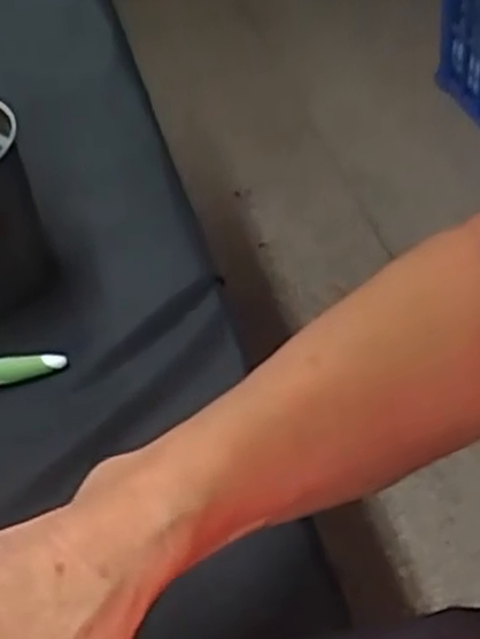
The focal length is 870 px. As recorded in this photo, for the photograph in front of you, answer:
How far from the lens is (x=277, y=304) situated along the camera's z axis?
171.3cm

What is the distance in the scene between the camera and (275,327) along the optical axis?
166.6cm

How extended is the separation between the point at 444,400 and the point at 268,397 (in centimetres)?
8.7

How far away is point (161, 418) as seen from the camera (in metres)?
0.448

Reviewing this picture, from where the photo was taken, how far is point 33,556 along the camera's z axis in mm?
256

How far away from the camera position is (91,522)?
0.269 metres

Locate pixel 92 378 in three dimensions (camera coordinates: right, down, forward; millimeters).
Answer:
(-79, 32, 462)

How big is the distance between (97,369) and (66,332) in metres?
0.036

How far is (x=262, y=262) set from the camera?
1762 millimetres

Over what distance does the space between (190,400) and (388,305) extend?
13.8 cm

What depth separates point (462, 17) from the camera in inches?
85.10

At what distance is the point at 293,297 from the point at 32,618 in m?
1.521

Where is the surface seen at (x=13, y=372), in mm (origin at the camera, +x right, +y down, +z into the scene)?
(-121, 29, 462)

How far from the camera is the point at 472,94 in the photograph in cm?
211.4

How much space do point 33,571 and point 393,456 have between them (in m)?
0.163

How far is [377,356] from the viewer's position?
0.345 meters

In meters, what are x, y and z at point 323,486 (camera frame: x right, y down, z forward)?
(0.032, 0.065, 0.331)
